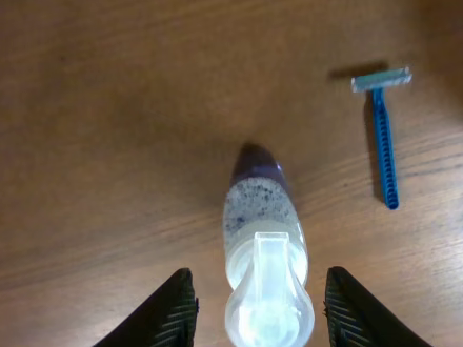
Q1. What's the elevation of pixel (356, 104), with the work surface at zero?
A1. 0.0 cm

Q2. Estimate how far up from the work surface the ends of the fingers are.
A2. 19.3 cm

